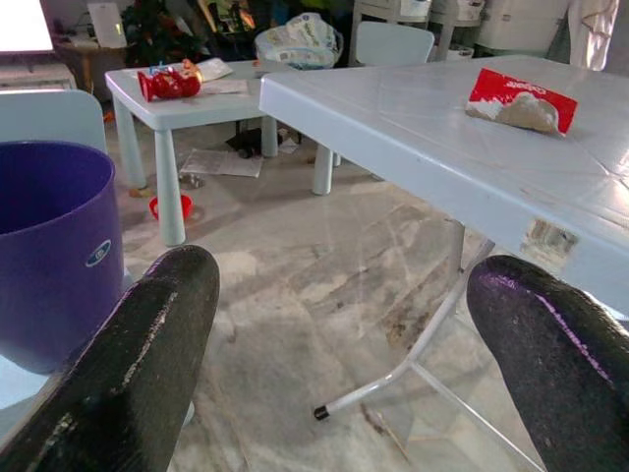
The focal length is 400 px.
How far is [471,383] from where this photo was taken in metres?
1.03

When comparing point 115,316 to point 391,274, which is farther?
point 391,274

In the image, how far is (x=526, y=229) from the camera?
0.29 meters

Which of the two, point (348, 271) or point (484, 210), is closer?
point (484, 210)

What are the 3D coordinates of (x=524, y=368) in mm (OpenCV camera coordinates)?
(41, 27, 78)

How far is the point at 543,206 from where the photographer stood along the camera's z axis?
0.929 ft

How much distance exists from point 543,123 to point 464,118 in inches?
3.16

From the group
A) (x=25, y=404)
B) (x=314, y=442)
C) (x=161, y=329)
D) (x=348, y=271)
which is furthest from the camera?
(x=348, y=271)

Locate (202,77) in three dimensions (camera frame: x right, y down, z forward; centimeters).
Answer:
(-40.2, -54.8, 141.4)

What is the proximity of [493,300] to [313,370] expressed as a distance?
0.98 metres

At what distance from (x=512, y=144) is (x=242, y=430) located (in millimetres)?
798

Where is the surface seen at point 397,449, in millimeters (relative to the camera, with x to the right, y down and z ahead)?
(179, 481, 870)

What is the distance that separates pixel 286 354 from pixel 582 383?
40.54 inches

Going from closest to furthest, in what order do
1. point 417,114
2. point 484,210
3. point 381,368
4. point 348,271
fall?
point 484,210 < point 417,114 < point 381,368 < point 348,271

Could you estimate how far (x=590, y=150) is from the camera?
1.287 feet

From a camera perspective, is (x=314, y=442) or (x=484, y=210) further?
(x=314, y=442)

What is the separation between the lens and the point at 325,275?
4.284ft

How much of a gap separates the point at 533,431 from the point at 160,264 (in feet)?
0.27

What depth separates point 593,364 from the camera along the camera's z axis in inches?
2.47

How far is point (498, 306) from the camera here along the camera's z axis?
87mm

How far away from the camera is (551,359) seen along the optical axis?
7.1 cm

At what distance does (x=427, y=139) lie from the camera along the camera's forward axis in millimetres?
374

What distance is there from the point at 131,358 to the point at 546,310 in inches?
2.83
